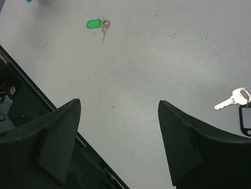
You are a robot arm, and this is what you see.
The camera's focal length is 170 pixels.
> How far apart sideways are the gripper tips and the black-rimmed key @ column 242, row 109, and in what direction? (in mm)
Should be 184 mm right.
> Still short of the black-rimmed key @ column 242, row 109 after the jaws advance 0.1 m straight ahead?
Nope
